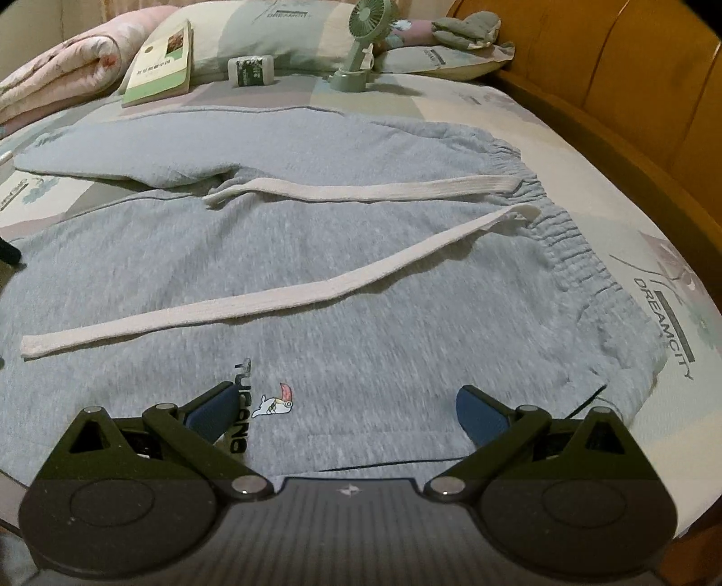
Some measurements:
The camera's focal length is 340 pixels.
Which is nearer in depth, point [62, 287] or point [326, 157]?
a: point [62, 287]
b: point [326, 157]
a
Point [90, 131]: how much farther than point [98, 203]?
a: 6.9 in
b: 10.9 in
a
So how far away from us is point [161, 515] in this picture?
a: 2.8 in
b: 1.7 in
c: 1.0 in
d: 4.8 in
b
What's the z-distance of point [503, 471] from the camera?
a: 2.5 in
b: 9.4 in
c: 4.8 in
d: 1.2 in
a
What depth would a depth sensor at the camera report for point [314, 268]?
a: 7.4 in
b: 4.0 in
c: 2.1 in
a
